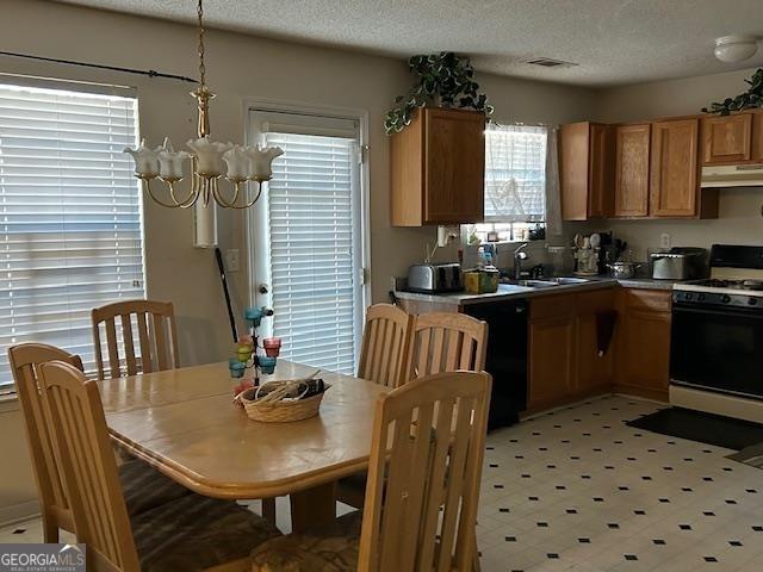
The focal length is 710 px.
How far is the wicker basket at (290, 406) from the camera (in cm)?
235.9
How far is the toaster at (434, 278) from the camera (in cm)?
473.4
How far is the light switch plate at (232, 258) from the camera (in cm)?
408.6
